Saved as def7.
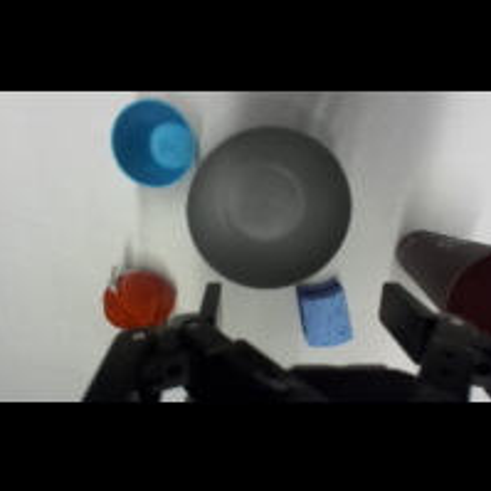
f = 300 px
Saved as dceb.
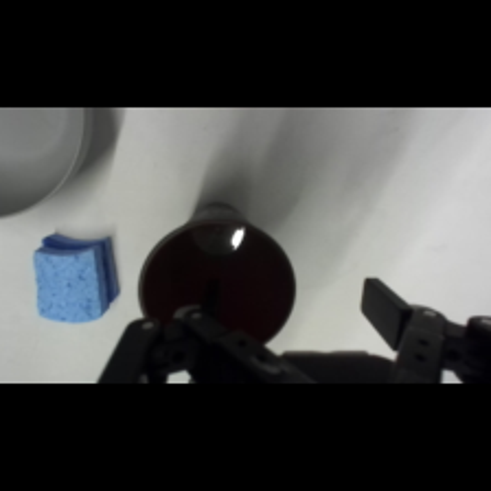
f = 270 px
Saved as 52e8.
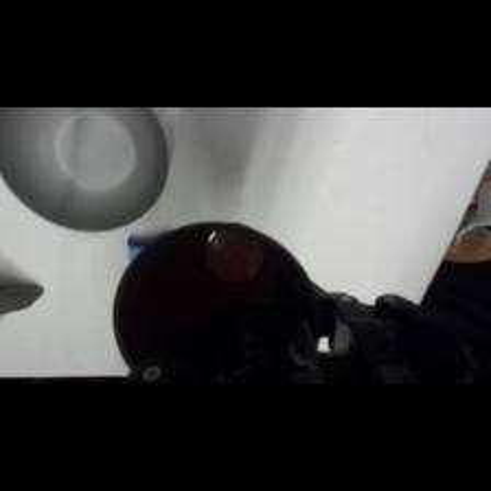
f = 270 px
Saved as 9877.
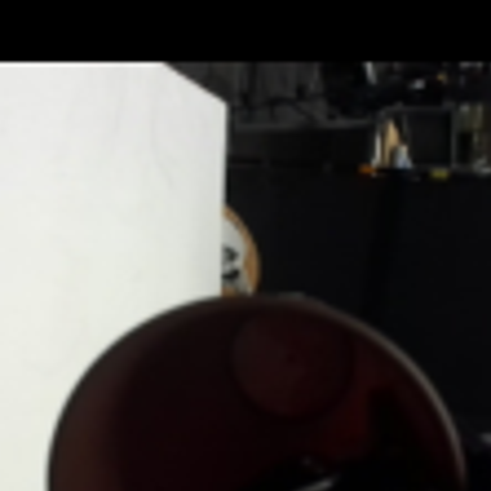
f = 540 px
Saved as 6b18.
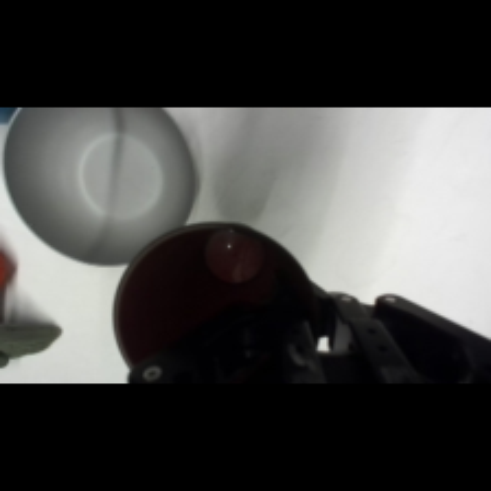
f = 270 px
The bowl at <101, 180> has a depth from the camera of 0.307 meters.
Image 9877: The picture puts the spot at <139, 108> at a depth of 0.631 meters.
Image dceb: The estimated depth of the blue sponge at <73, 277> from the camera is 0.241 meters.
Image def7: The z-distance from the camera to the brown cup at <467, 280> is 0.331 meters.
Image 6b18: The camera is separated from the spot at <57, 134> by 0.274 meters.
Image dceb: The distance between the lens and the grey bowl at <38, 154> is 0.241 meters.
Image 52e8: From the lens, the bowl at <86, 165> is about 0.343 meters away.
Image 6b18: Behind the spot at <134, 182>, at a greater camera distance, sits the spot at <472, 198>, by 0.054 meters.
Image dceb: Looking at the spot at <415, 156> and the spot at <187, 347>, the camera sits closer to the spot at <187, 347>.
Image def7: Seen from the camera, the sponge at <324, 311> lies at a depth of 0.375 meters.
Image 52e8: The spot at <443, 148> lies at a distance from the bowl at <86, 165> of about 0.580 meters.
